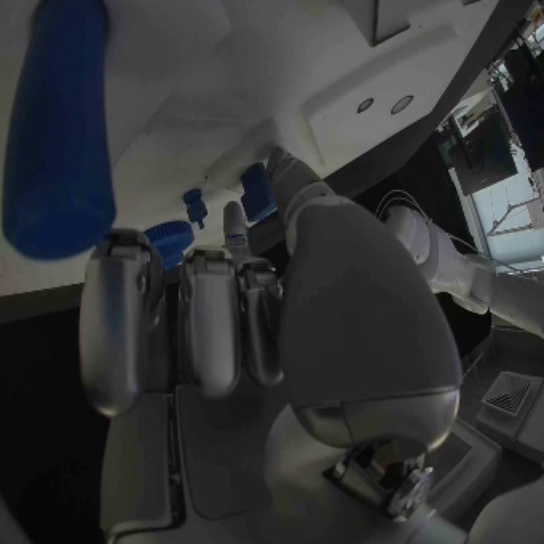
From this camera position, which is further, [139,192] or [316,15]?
[139,192]

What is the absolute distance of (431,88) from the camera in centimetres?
13.0

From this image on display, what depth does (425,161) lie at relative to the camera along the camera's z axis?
944 mm

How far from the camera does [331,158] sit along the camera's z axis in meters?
0.19

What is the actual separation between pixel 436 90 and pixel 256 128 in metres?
0.19

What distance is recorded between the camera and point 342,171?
0.28 metres

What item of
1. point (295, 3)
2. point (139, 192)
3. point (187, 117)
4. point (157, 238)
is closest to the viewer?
point (295, 3)

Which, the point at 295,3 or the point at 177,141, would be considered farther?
the point at 177,141

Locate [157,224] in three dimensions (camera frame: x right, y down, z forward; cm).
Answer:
(-9.1, -2.8, 15.4)

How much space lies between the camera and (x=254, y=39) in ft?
0.18

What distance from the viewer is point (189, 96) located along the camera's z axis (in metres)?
0.07

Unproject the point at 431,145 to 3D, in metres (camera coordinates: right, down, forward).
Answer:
(0.948, -0.570, 0.947)

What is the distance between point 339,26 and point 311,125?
0.188 ft

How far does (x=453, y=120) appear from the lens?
87.3cm

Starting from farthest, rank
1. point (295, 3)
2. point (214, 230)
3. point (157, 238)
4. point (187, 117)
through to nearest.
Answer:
point (214, 230)
point (157, 238)
point (187, 117)
point (295, 3)

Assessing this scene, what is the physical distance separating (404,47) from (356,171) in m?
0.25

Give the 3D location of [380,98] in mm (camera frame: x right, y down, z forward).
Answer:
(76, -96, 116)

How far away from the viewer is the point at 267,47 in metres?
0.06

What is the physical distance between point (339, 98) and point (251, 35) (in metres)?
0.07

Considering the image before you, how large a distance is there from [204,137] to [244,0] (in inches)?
2.43

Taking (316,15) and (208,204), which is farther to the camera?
(208,204)

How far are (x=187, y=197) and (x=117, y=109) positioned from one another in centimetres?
9.8

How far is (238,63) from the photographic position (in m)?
0.06
